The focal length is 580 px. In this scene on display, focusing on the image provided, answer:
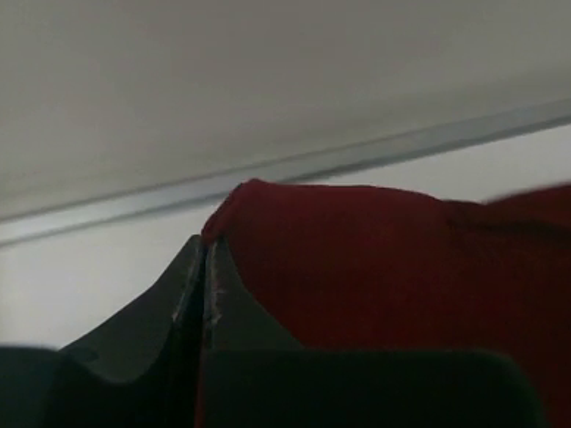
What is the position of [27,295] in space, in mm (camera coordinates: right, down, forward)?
(-239, 76, 517)

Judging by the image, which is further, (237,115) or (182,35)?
(237,115)

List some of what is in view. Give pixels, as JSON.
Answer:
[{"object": "cloth", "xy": [464, 280]}]

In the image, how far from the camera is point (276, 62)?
46.9 cm

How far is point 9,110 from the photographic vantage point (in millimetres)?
415

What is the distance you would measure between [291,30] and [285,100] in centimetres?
9.6

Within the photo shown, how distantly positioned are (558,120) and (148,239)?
0.485 meters

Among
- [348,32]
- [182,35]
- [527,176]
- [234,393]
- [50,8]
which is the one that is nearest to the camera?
[234,393]

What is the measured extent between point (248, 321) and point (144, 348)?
0.75 inches

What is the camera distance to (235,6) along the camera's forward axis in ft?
1.294

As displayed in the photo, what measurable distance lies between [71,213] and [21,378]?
567mm

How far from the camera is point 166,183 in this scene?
0.590 m

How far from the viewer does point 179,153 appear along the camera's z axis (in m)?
0.549

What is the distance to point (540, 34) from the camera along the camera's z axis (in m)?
0.565

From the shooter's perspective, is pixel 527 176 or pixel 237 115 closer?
pixel 237 115

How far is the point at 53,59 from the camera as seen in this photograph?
38.1cm

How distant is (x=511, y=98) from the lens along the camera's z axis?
674mm

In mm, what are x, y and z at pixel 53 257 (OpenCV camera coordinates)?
(-223, 42, 538)
